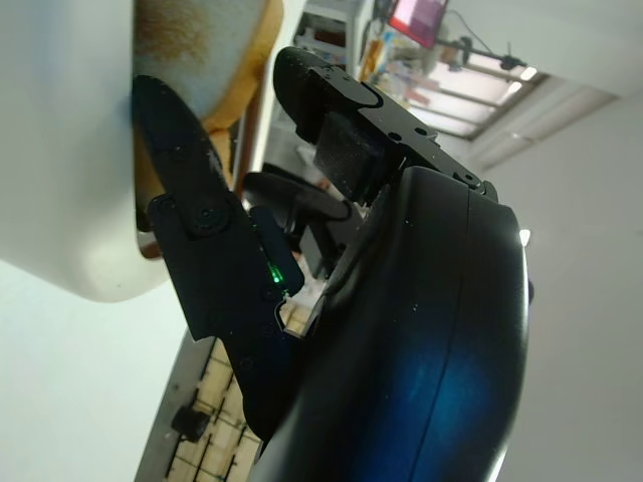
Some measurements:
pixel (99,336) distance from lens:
14.4 inches.
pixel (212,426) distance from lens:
117.8 inches.
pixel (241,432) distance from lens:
112.6 inches.
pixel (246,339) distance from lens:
2.7 inches.
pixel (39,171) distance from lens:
3.2 inches.
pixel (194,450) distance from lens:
118.5 inches.
